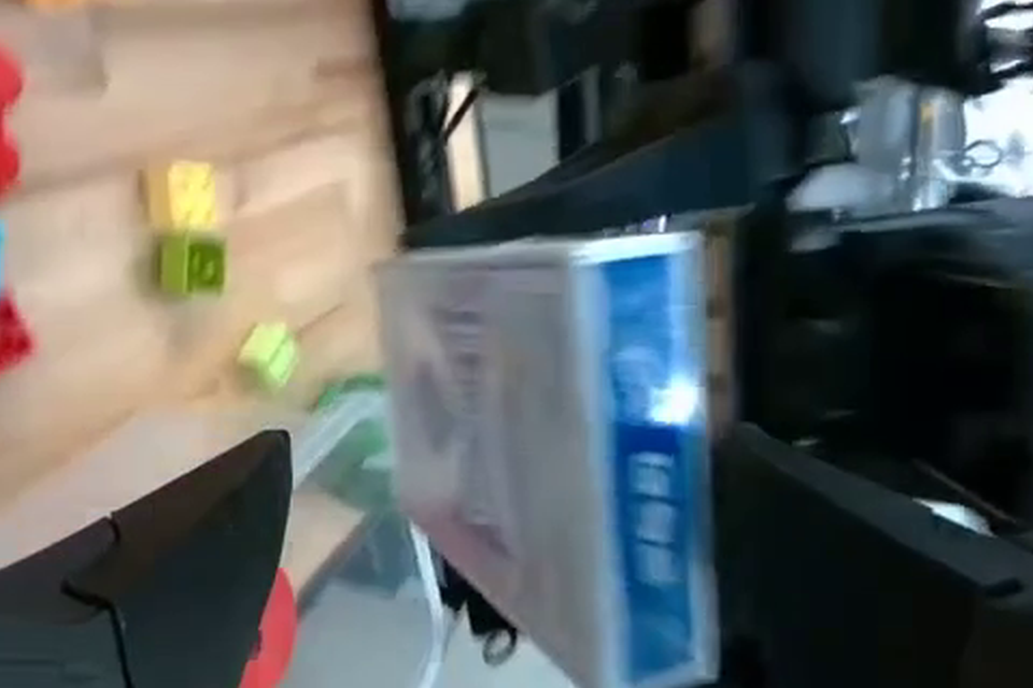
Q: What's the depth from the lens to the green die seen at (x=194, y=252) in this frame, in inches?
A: approximately 15.4 inches
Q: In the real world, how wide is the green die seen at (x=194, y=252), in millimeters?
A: approximately 35 millimeters
